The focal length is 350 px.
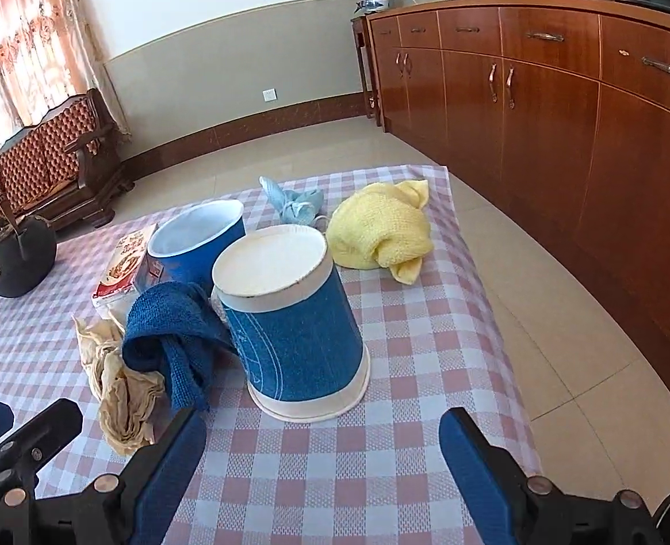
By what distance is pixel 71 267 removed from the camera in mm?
401

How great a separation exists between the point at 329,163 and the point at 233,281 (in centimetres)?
174.1

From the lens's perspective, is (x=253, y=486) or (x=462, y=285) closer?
(x=253, y=486)

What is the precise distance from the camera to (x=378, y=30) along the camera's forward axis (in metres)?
1.600

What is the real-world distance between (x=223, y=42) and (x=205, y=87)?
0.359 meters

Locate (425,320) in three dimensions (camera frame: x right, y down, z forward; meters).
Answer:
(0.058, 0.030, 0.217)

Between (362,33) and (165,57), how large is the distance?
52.01 inches

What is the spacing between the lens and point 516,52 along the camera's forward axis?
77.5 centimetres

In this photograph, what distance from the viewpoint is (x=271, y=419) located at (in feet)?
0.588

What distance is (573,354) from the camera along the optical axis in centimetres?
66.7

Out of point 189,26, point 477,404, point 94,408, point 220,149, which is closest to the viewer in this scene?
point 477,404

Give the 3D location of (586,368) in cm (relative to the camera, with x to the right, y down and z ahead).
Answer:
(57.5, 19.6, 62.9)

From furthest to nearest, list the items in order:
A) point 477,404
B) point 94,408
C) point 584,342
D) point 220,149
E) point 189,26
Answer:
1. point 220,149
2. point 189,26
3. point 584,342
4. point 94,408
5. point 477,404

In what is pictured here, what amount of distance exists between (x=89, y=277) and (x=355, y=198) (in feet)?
1.105

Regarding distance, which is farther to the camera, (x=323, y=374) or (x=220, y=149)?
(x=220, y=149)

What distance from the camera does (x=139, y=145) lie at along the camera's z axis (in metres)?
2.225

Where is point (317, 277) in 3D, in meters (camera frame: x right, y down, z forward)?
(-0.007, 0.002, 0.140)

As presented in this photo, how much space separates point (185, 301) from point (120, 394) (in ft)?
0.229

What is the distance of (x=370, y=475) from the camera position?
0.146m

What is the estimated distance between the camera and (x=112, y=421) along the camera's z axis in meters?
0.145

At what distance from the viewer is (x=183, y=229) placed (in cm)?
29.6

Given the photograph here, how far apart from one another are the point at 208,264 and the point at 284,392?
0.132 metres
